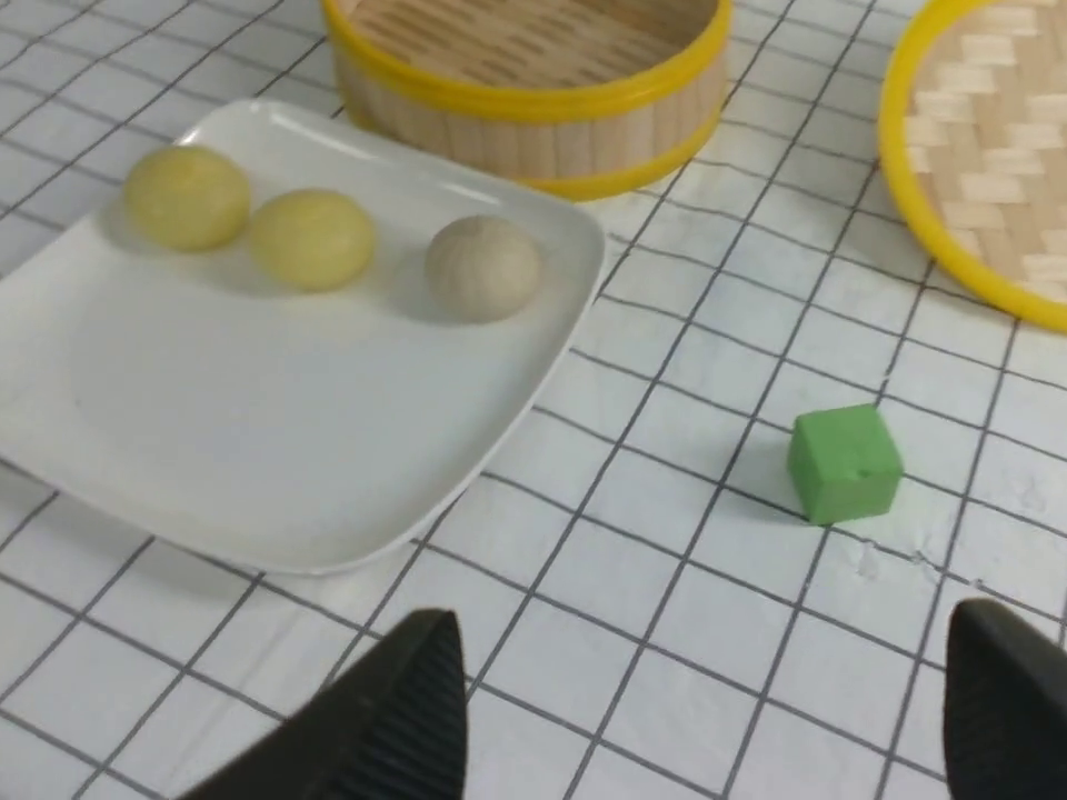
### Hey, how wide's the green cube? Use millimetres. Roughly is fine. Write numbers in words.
Forty-five millimetres.

